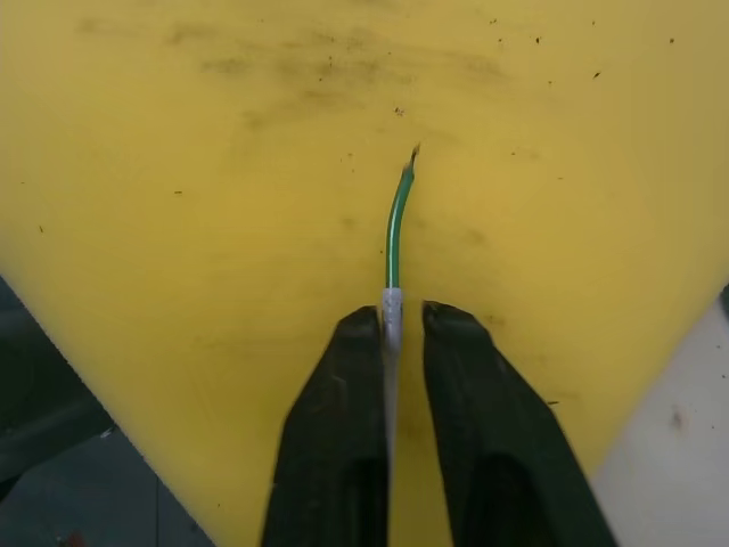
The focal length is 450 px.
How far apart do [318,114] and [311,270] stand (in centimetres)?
4.4

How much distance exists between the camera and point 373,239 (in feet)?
0.36

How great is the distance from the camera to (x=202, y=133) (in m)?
0.12

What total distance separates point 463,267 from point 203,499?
0.251 feet

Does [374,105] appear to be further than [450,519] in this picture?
Yes

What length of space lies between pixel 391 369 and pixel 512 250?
43mm

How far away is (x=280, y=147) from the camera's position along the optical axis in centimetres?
11.6

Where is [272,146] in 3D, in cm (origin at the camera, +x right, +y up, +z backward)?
(-2.4, 3.3, -11.6)

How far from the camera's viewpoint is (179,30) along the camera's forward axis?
12.5 centimetres

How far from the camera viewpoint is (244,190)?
0.365ft

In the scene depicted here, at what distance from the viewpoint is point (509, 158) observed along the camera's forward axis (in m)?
0.12

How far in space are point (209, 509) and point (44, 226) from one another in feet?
0.25

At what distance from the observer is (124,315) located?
100 mm

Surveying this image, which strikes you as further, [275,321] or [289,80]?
[289,80]

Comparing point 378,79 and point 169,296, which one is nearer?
point 169,296

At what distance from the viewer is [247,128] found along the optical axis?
0.384 ft

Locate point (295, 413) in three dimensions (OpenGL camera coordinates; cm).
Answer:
(-1.0, -2.2, -6.8)
